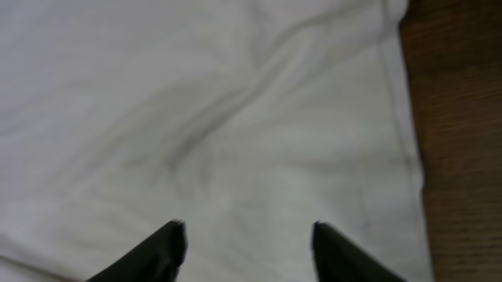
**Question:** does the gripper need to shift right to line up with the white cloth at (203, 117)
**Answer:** no

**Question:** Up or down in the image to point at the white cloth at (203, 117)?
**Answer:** up

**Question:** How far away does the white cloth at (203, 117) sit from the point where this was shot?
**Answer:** 16.9 cm

